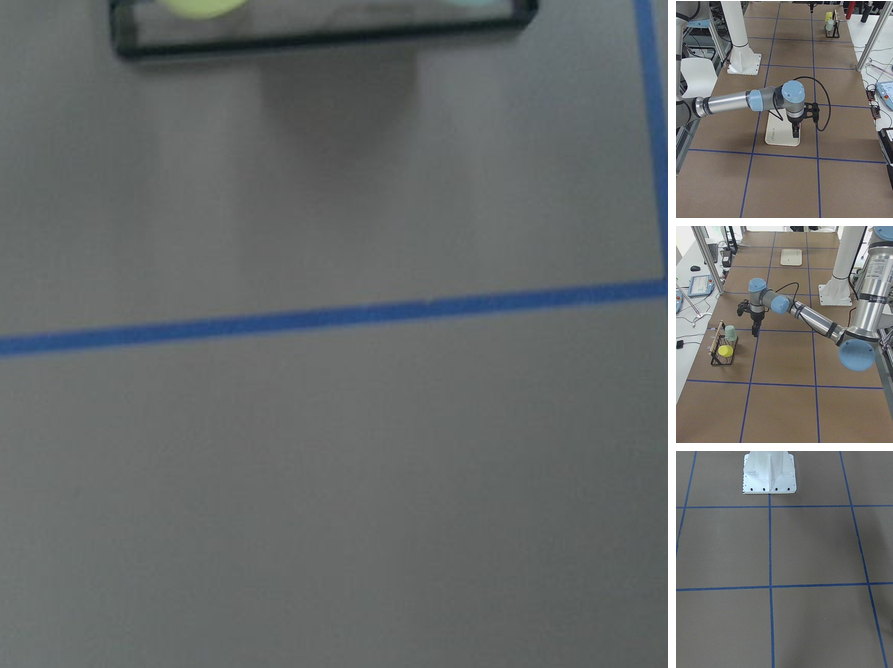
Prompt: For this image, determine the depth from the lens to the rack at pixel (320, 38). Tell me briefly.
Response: About 15.3 inches from the camera.

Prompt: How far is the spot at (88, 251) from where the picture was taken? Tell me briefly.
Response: That's 15.1 inches.

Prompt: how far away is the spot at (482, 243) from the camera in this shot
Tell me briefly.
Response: It's about 15.1 inches away.

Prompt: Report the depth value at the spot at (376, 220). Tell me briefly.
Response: It's 15.1 inches away.

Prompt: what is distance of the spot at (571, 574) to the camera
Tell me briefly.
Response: The spot at (571, 574) sits about 14.6 inches away.

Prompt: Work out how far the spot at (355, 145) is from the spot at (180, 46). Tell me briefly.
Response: ~4.3 inches

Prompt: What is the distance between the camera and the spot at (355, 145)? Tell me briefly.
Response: Maybe 15.2 inches.

